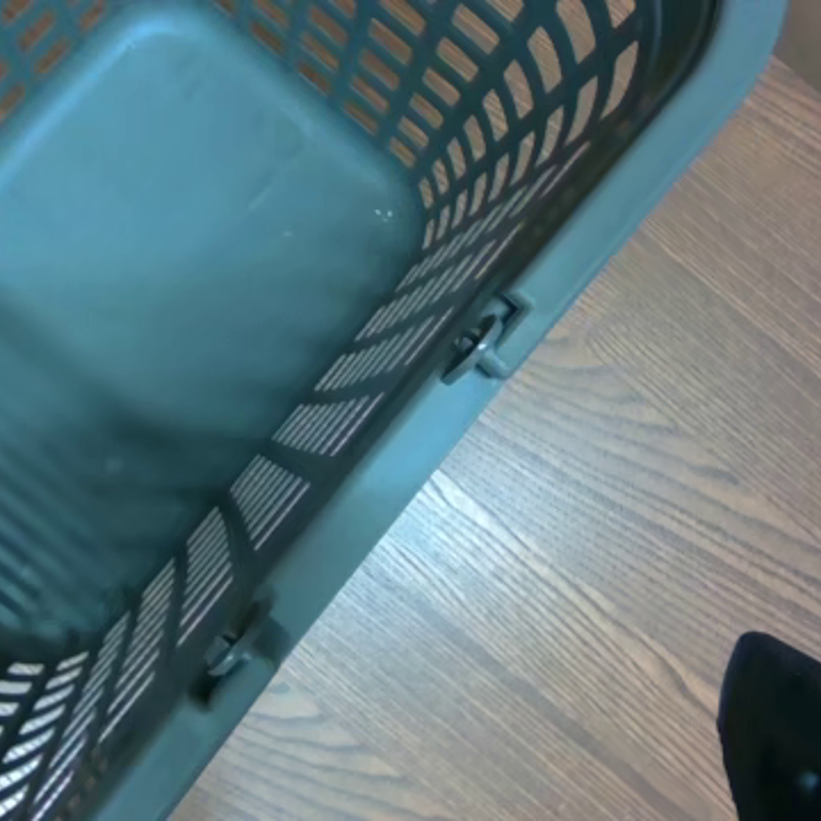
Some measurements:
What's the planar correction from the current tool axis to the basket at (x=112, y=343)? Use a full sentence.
It's 124 millimeters to the left and 85 millimeters down in the gripper's frame.

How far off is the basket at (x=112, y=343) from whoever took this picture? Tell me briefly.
Maybe 442 millimeters.

